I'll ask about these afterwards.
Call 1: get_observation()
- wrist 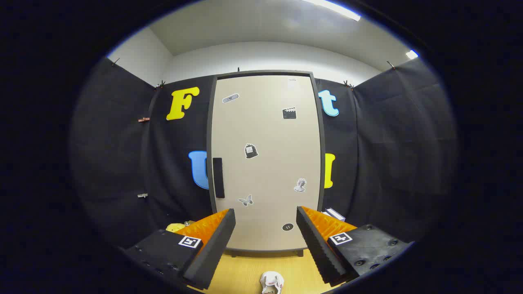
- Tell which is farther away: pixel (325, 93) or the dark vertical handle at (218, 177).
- pixel (325, 93)
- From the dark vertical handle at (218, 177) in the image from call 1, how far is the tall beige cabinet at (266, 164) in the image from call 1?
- 157 mm
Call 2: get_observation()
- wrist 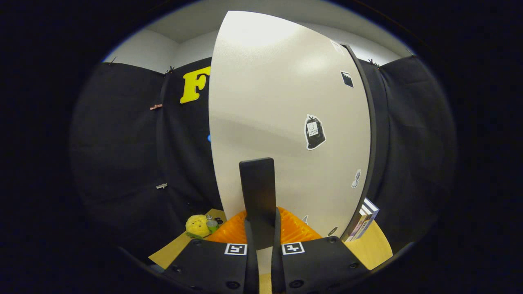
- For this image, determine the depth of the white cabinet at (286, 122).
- 136 mm
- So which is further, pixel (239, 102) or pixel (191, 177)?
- pixel (191, 177)
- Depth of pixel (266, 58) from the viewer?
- 120 mm
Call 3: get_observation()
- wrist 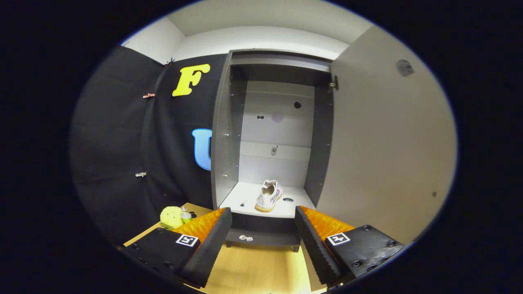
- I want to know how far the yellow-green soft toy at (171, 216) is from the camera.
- 511 mm
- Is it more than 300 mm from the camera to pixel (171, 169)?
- yes
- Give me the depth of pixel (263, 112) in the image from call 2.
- 129 mm
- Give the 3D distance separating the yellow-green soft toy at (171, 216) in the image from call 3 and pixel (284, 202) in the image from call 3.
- 610 mm
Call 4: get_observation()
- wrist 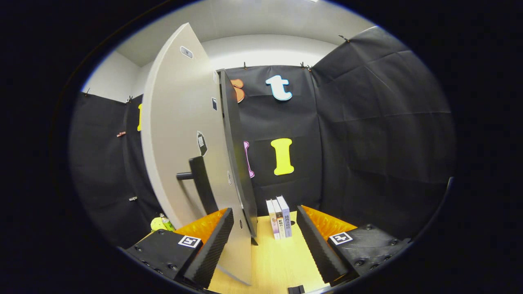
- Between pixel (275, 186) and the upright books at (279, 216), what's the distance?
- 489 mm
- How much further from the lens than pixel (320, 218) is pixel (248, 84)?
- 867 mm
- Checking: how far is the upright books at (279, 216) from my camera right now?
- 555 mm
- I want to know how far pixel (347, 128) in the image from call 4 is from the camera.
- 765 mm
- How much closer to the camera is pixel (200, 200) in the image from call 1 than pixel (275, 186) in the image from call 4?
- 242 mm
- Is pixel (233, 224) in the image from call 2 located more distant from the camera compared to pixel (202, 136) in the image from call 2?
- no
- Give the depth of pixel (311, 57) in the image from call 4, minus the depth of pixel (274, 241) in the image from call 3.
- 526 mm
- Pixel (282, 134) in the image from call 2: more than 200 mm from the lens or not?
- no
